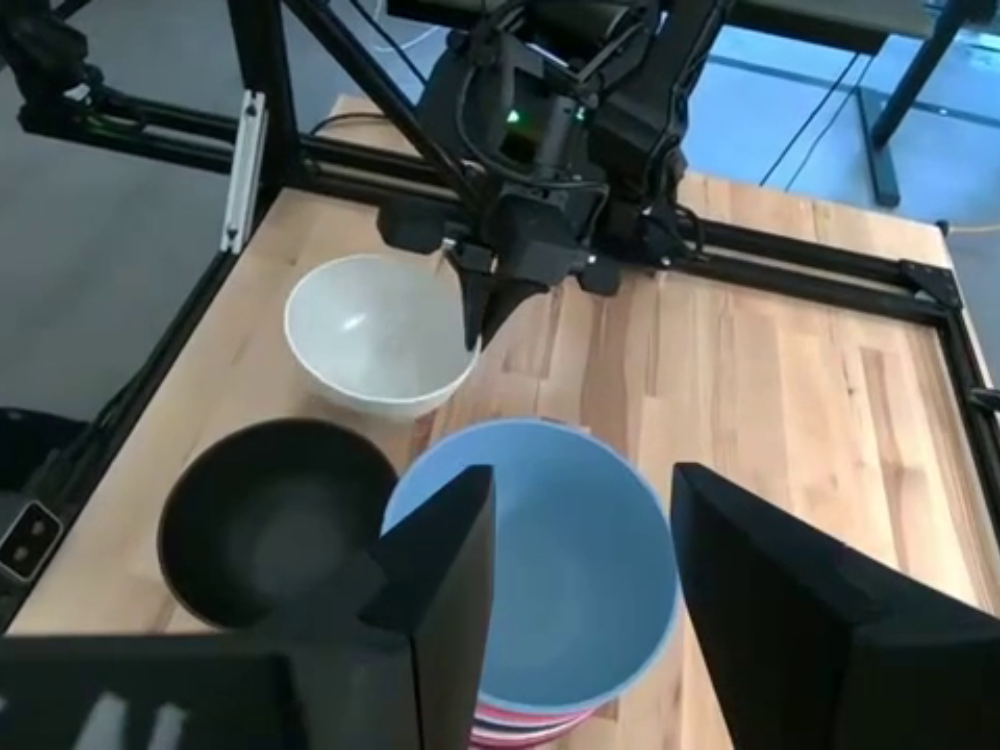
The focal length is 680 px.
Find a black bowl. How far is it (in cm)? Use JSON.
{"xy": [276, 501], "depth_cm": 48.9}
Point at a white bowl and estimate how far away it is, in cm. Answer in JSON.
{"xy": [373, 313], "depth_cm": 57.9}
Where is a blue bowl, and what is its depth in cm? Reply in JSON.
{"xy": [586, 563], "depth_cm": 36.5}
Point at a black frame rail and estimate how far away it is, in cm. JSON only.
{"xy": [901, 290], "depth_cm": 76.7}
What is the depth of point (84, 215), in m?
1.832
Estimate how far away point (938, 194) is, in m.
2.637
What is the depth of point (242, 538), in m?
0.471
